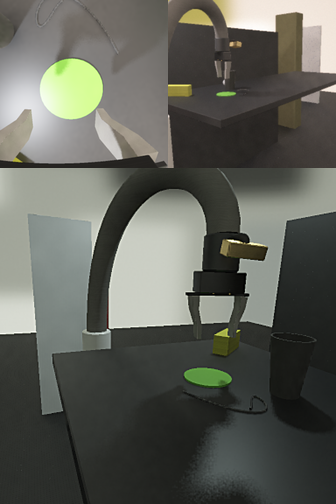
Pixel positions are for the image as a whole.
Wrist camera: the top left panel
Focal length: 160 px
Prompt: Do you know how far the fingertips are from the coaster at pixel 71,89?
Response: 8.4 cm.

